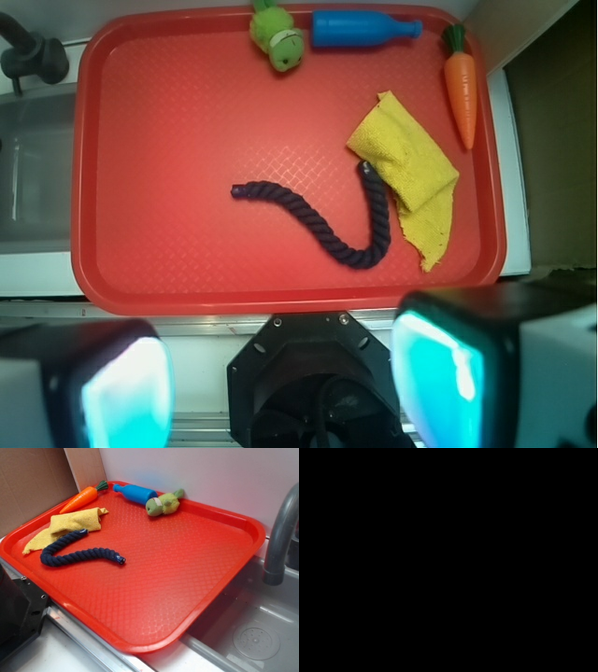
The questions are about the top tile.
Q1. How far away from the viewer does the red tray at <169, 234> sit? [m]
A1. Estimated at 0.289m.

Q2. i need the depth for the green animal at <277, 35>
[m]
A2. The camera is 0.275m from the green animal at <277, 35>.

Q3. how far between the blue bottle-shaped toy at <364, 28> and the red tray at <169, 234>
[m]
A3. About 0.269m.

